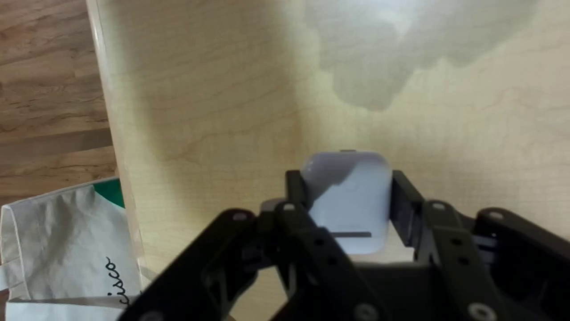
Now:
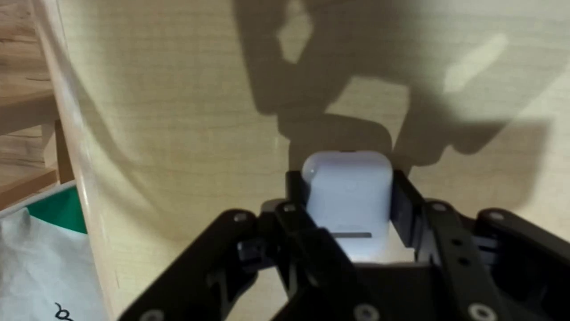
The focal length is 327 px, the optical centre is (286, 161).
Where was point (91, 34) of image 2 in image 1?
[115, 33]
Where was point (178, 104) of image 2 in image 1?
[159, 63]
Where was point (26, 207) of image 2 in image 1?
[93, 184]
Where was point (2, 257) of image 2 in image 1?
[74, 216]
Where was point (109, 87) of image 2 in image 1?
[125, 62]
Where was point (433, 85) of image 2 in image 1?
[287, 15]
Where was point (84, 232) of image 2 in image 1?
hidden
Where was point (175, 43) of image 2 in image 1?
[155, 27]
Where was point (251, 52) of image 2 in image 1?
[191, 22]
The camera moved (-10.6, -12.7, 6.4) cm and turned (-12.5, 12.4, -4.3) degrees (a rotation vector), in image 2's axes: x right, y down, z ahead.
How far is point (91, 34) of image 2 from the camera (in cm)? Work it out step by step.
In image 1: (115, 33)
Lens distortion: small
Without the rotation = (115, 33) rotated by (12.5, -12.4, 4.3) degrees = (-6, -111)
Disparity in y = -111 - 34 = -145 px
Pixels from centre = -111 - 161 = -272 px
Depth = (focal length × move down - pixels from centre × move ahead) / disparity = (327 × (-12.7) - (-272) × 6.4) / (-145) = (-4152.9 - (-1740.8)) / (-145) = -2412.1 / (-145) = 16.6 cm
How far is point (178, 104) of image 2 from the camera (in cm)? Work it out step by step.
In image 1: (159, 63)
Lens distortion: small
Without the rotation = (159, 63) rotated by (12.5, -12.4, 4.3) degrees = (61, -56)
Disparity in y = -56 - 104 = -160 px
Pixels from centre = -56 - 161 = -217 px
Depth = (focal length × move down - pixels from centre × move ahead) / disparity = (327 × (-12.7) - (-217) × 6.4) / (-160) = (-4152.9 - (-1388.8)) / (-160) = -2764.1 / (-160) = 17.3 cm
